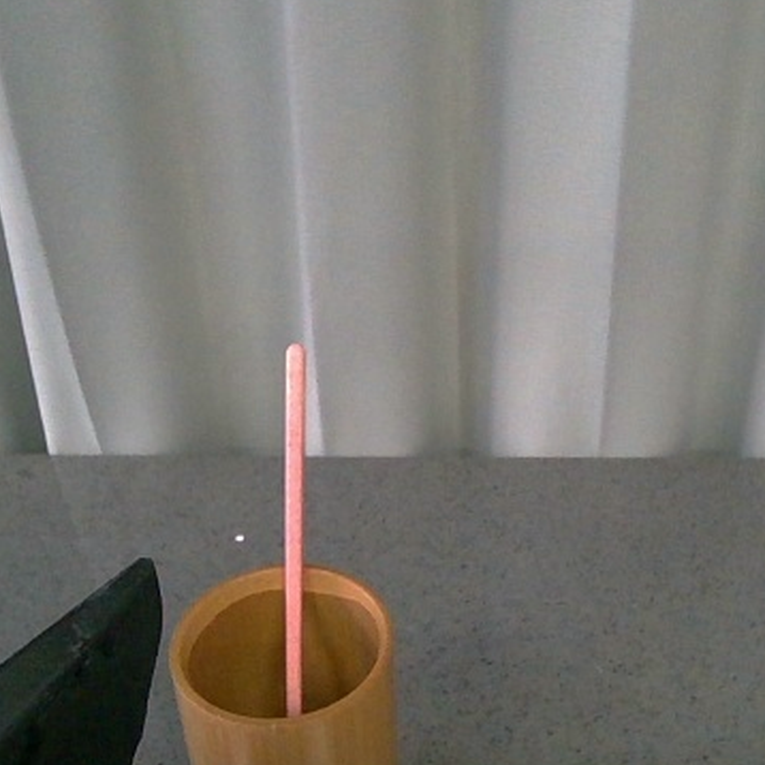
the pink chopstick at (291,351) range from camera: 33.7 cm
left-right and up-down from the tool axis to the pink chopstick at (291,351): 6.1 cm to the left / 8.5 cm down
